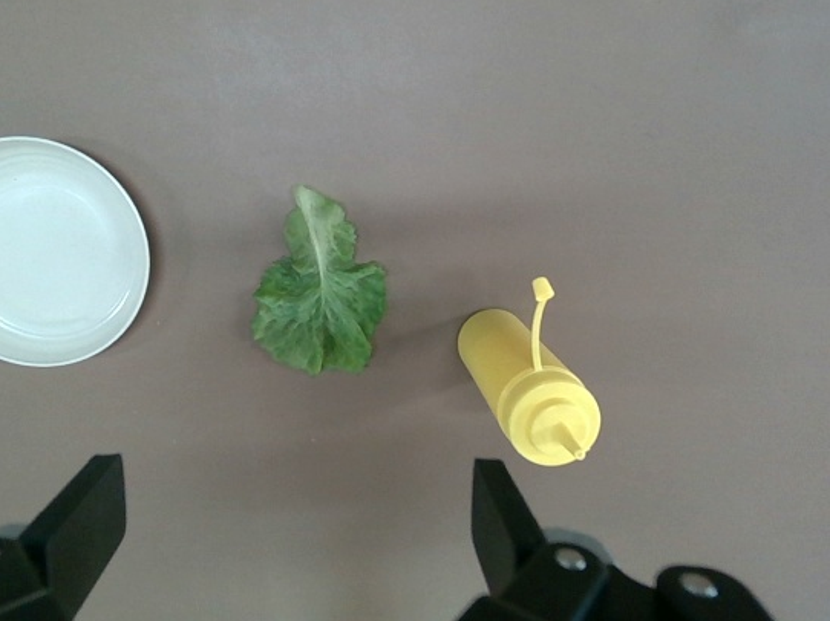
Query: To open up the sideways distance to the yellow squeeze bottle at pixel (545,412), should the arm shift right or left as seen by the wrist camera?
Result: left
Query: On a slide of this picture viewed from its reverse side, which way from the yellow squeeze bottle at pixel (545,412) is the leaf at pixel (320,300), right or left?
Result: right
